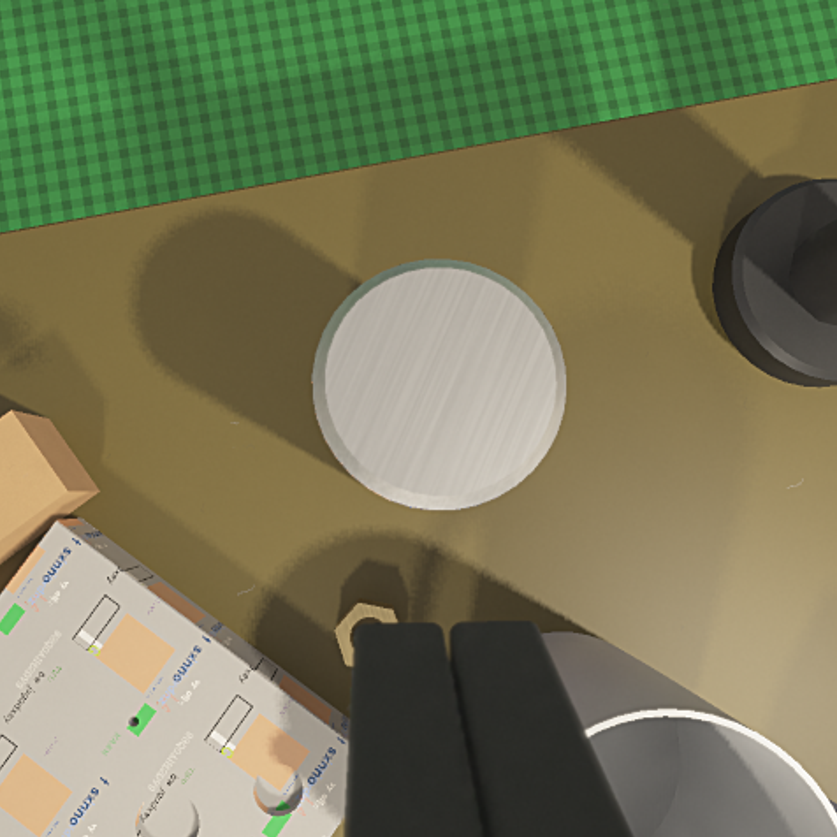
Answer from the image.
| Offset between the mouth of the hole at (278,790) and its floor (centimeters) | 0.5 |
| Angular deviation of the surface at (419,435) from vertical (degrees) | 90 |
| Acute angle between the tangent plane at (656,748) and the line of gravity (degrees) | 90 |
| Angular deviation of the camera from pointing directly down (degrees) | 7 |
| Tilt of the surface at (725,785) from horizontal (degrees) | 89 |
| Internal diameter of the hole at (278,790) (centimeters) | 2.0 |
